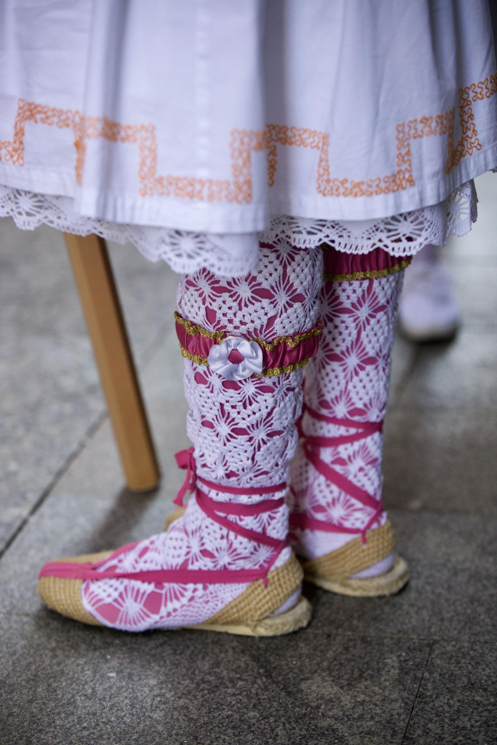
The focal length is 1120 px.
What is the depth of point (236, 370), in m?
0.945
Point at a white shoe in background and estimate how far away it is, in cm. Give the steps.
Position in the image: (427, 300)
Endpoints: (427, 246), (428, 341)
Size in the image = √((428 − 427)² + (341 − 246)²) = 95 px
Physical size ≈ 14.4 cm
Distance from the camera = focal length × physical size ÷ size in the image = 1120 × 14.4 ÷ 95 = 169.8 cm
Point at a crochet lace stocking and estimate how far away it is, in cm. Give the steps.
Position in the image: (225, 449)
Endpoints: (169, 625), (288, 246)
Size in the image = √((288 − 169)² + (625 − 246)²) = 397 px
Physical size ≈ 35.1 cm
Distance from the camera = focal length × physical size ÷ size in the image = 1120 × 35.1 ÷ 397 = 99.0 cm
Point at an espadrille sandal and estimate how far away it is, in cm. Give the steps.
Position in the image: (188, 576)
Endpoints: (40, 591), (298, 562)
Size in the image = √((298 − 40)² + (591 − 562)²) = 260 px
Physical size ≈ 24.6 cm
Distance from the camera = focal length × physical size ÷ size in the image = 1120 × 24.6 ÷ 260 = 106.0 cm
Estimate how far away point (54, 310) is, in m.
1.798
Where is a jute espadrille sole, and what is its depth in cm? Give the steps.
Position in the image: (224, 620)
Endpoints: (38, 591), (309, 607)
Size in the image = √((309 − 38)² + (607 − 591)²) = 271 px
Physical size ≈ 26.0 cm
Distance from the camera = focal length × physical size ÷ size in the image = 1120 × 26.0 ÷ 271 = 107.5 cm
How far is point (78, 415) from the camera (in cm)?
147.6
